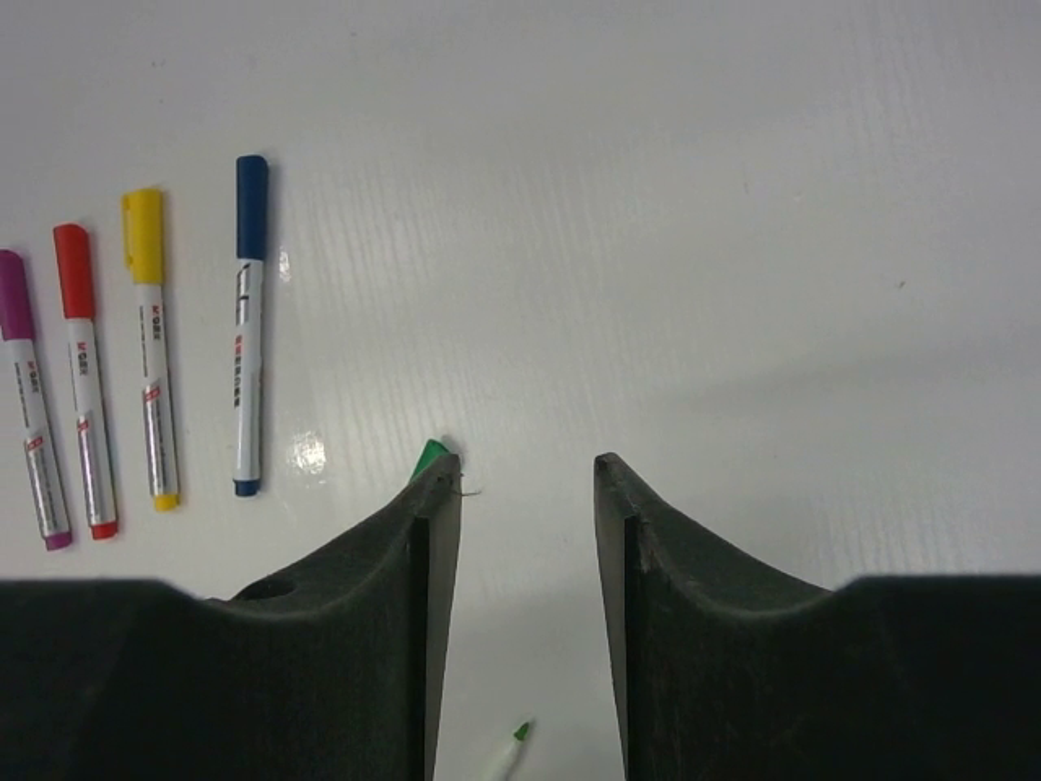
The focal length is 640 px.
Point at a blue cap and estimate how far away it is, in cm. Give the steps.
Pixel: (251, 170)
Endpoints: (252, 155), (252, 259)
Span in pixels = 259 - 155 = 104 px
Real span: about 4.2 cm
Depth = focal length * real span / span in pixels = 640 * 4.2 / 104 = 25.8 cm
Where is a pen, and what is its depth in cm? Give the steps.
Pixel: (17, 313)
Endpoints: (3, 250), (57, 548)
Span in pixels = sqrt((57 - 3)^2 + (548 - 250)^2) = 303 px
Real span: about 14.1 cm
Depth = focal length * real span / span in pixels = 640 * 14.1 / 303 = 29.8 cm
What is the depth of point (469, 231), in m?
0.246
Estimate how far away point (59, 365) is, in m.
0.298
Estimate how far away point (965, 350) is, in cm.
20.6
